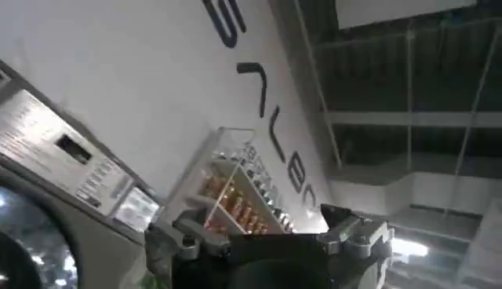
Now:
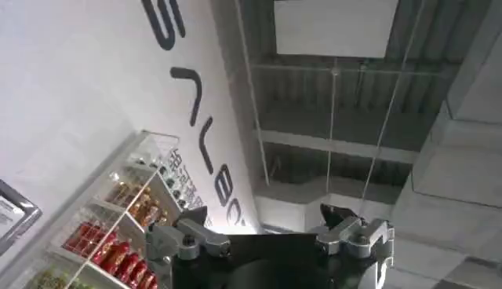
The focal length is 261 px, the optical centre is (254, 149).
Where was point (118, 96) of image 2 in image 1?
[196, 98]
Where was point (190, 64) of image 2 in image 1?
[253, 57]
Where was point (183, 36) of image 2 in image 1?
[244, 31]
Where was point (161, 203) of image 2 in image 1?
[245, 193]
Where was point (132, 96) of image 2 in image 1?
[207, 97]
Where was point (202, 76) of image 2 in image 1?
[266, 67]
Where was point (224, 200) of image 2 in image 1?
[299, 187]
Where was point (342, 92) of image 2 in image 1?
[418, 57]
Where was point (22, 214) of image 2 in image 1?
[156, 206]
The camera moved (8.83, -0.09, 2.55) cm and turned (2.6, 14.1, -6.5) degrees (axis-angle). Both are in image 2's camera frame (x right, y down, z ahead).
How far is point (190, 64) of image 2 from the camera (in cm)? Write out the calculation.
Same point in image 1: (253, 57)
Lens distortion: small
With the camera's turn undone = (253, 57) rotated by (-2.6, -14.1, 6.5) degrees = (198, 65)
Disparity in x = 198 - 190 = 8 px, too small to triangulate
Estimated depth ≈ 277.4 cm
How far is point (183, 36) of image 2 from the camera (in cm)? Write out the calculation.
Same point in image 1: (244, 31)
Lens distortion: small
With the camera's turn undone = (244, 31) rotated by (-2.6, -14.1, 6.5) degrees = (192, 37)
Disparity in x = 192 - 183 = 9 px, too small to triangulate
Estimated depth ≈ 258.8 cm
